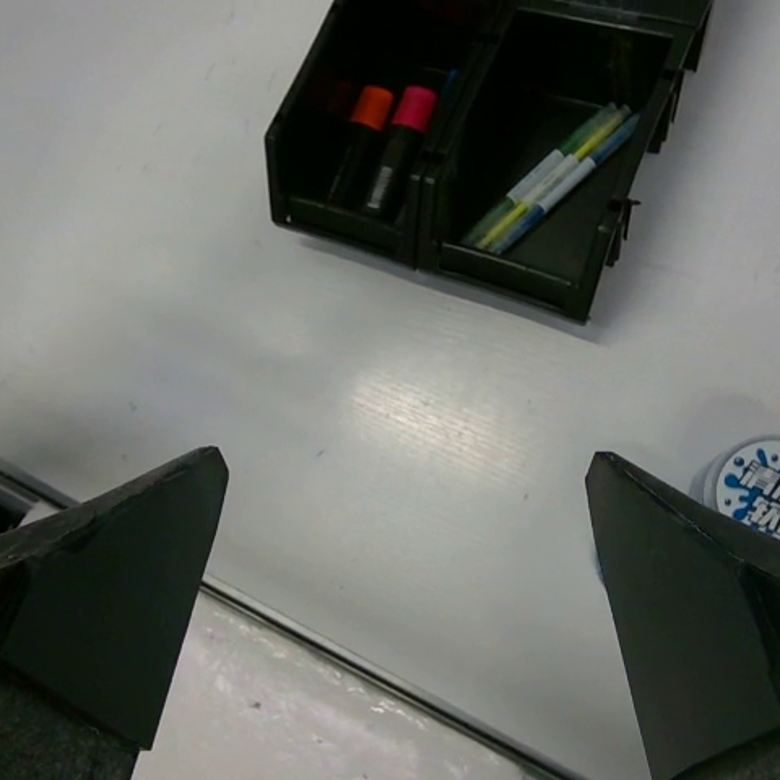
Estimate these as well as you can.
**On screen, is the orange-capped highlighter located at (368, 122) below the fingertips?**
No.

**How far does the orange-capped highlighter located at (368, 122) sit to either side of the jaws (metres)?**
0.042 m to the left, more or less.

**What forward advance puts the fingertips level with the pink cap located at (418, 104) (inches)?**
About 15.2 in, forward only.

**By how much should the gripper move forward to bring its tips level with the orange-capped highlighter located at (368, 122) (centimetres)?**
Looks like 38.2 cm.

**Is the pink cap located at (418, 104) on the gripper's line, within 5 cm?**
No.

